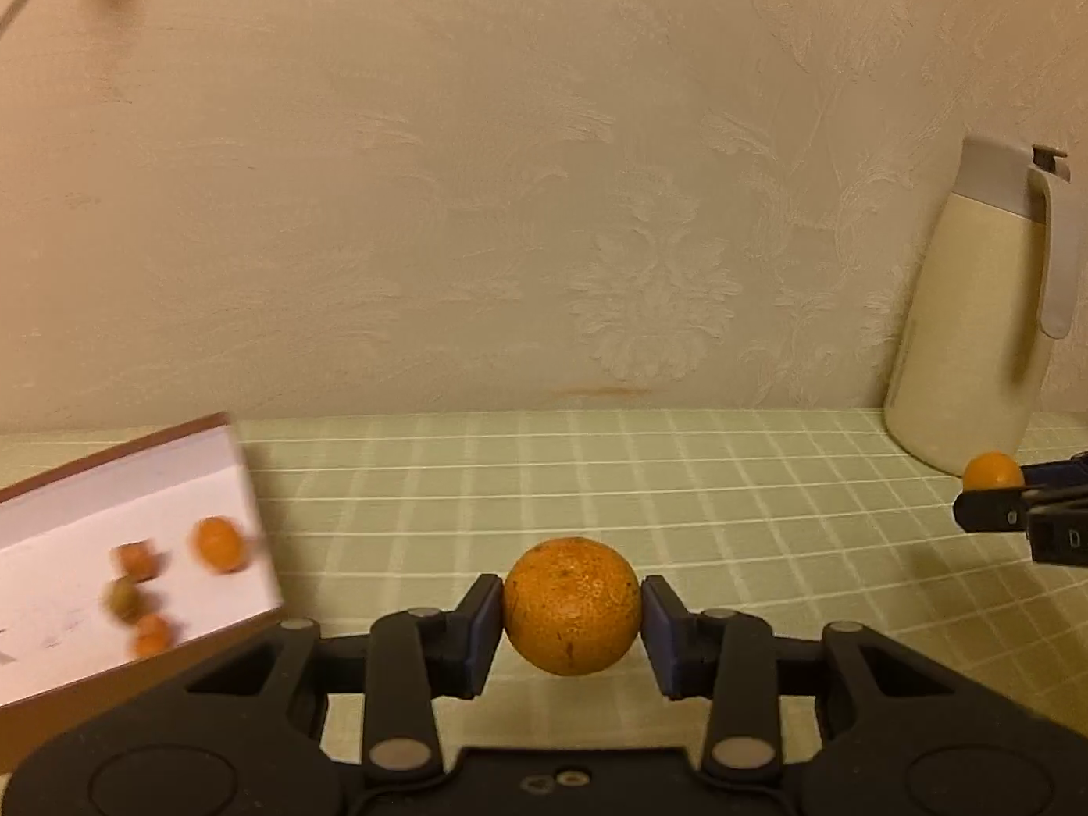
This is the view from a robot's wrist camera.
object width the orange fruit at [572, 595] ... 3.2 cm
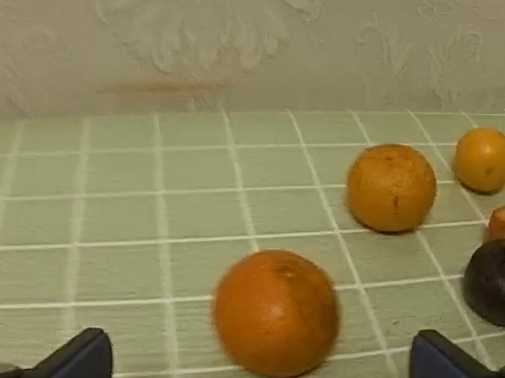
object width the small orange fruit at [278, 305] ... 3.9 cm
